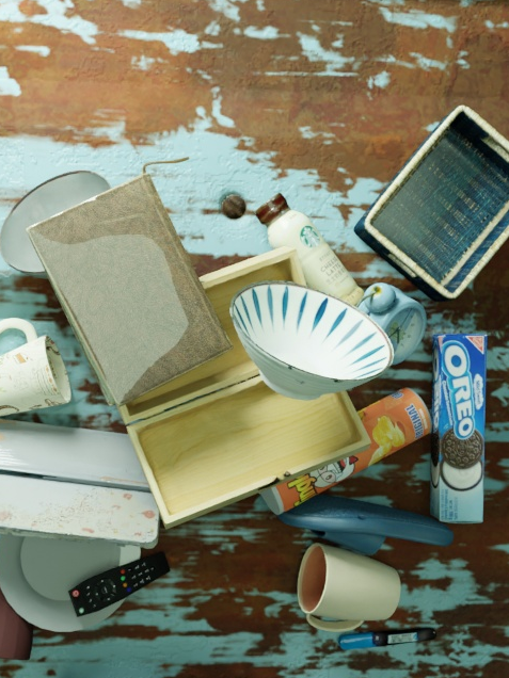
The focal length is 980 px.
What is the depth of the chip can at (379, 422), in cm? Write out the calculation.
Opposite edges: (262, 495), (425, 404)
True span across the view ~ 21.9 cm
Span in pixels = sqrt((425 - 262)**2 + (495 - 404)**2) = 187 px
Distance = focal length * true span / span in pixels = 980 * 21.9 / 187 = 114.8 cm
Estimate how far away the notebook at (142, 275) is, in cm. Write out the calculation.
Opposite edges: (86, 200), (173, 379)
True span across the view ~ 21.1 cm
Span in pixels = sqrt((173 - 86)**2 + (379 - 200)**2) = 199 px
Distance = focal length * true span / span in pixels = 980 * 21.1 / 199 = 103.9 cm
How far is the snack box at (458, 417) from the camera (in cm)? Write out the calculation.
Opposite edges: (459, 334), (457, 523)
True span across the view ~ 22.7 cm
Span in pixels = sqrt((459 - 457)**2 + (523 - 334)**2) = 189 px
Distance = focal length * true span / span in pixels = 980 * 22.7 / 189 = 117.7 cm
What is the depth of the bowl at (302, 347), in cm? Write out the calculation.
Opposite edges: (239, 339), (390, 339)
True span across the view ~ 15.9 cm
Span in pixels = 390 - 239 = 151 px
Distance = focal length * true span / span in pixels = 980 * 15.9 / 151 = 103.2 cm
